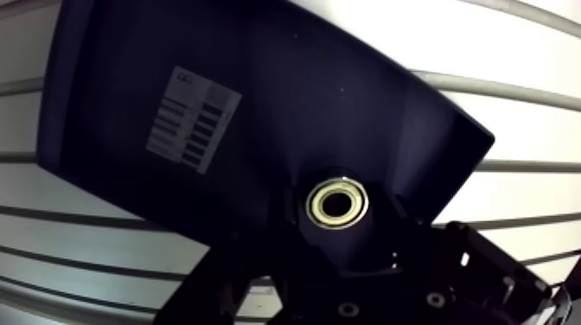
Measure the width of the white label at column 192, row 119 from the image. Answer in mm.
I'd estimate 36 mm.

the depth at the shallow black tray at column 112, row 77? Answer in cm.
The camera is 15.0 cm from the shallow black tray at column 112, row 77.

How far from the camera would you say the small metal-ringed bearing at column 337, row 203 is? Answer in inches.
I'd say 7.1 in.

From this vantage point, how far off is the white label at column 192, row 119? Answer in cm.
The camera is 16.2 cm from the white label at column 192, row 119.

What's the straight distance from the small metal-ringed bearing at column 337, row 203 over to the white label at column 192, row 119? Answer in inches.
About 3.5 in, straight-line.

